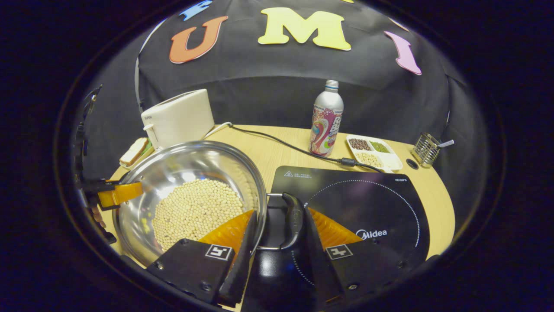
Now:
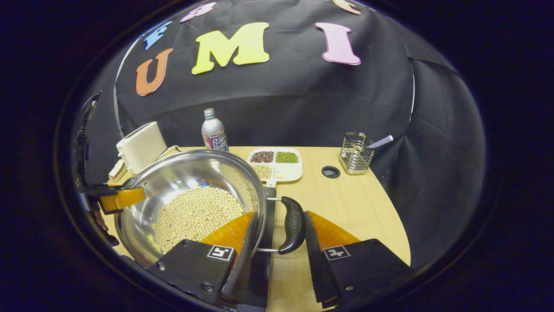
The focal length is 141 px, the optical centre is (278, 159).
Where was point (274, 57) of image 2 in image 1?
[354, 49]
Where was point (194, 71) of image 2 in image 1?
[261, 40]
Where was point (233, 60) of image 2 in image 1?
[312, 39]
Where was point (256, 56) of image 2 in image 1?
[338, 43]
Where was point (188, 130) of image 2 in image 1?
[243, 106]
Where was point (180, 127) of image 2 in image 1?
[231, 102]
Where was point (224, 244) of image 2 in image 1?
on the gripper
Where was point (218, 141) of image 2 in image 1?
[337, 119]
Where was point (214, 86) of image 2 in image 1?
[286, 60]
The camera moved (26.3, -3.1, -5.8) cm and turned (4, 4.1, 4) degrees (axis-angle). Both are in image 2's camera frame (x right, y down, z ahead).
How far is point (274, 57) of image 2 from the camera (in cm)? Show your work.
Same point in image 1: (354, 49)
Lens distortion: too large to triangulate
Depth ≈ 42.6 cm
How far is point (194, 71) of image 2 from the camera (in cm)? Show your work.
Same point in image 1: (261, 40)
Lens distortion: too large to triangulate
Depth ≈ 43.0 cm
